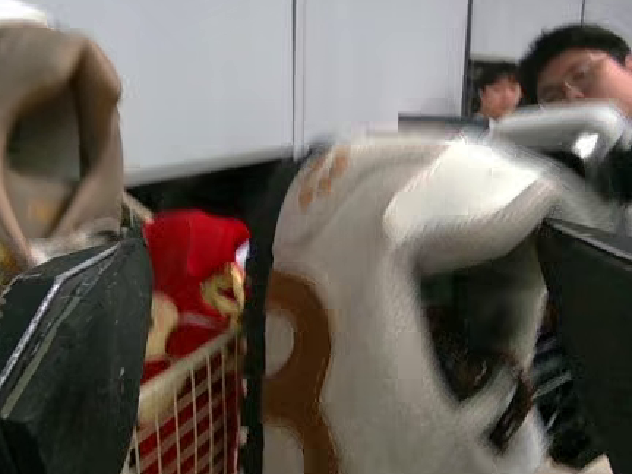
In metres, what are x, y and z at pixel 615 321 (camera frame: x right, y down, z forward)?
(0.041, 0.011, 0.081)

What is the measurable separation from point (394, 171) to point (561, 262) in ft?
0.10

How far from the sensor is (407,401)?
0.09 m

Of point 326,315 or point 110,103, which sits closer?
point 326,315

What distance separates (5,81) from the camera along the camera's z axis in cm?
23.1

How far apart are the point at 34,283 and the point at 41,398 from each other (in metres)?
0.02

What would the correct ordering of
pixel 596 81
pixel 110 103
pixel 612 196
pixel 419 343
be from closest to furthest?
pixel 419 343 → pixel 612 196 → pixel 110 103 → pixel 596 81

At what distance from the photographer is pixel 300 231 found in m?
0.11

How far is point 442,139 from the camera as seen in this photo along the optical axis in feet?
0.36

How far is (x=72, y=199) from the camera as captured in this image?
0.907ft

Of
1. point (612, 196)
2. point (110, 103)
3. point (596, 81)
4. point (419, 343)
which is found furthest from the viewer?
point (596, 81)

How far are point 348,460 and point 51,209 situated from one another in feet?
0.72

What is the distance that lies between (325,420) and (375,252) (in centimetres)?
3.1

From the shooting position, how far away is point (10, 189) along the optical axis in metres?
0.25

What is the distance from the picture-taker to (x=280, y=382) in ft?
0.36

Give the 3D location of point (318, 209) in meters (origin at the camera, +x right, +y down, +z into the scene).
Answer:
(0.001, -0.005, 0.107)

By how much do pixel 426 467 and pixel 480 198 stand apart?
4.5 cm

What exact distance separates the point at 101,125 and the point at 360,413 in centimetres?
22.4

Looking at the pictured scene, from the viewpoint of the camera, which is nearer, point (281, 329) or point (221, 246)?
point (281, 329)

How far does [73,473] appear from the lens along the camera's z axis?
67 mm

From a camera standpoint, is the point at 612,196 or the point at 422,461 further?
the point at 612,196

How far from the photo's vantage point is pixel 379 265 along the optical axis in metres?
0.10

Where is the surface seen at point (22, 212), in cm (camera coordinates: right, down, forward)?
(-13.2, -1.1, 25.1)
